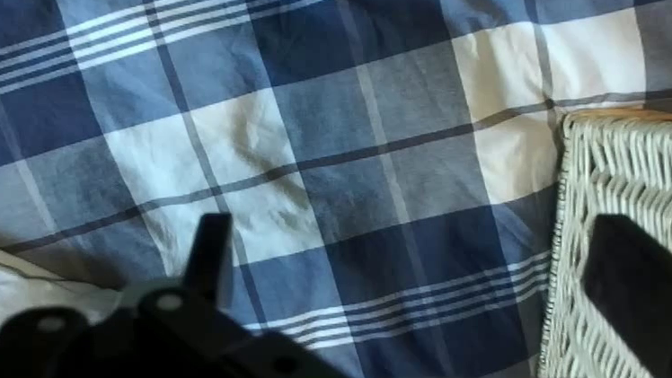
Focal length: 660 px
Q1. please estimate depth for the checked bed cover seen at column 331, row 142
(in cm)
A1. The depth is 57.3 cm.

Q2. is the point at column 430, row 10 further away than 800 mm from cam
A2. no

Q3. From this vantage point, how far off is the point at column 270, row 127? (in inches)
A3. Estimated at 22.4 in.

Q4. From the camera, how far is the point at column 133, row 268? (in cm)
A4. I'd say 60.4 cm.

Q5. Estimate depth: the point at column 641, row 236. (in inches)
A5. Maybe 5.9 in.

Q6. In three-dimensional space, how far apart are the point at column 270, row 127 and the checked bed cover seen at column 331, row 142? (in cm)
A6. Approximately 5.4 cm.

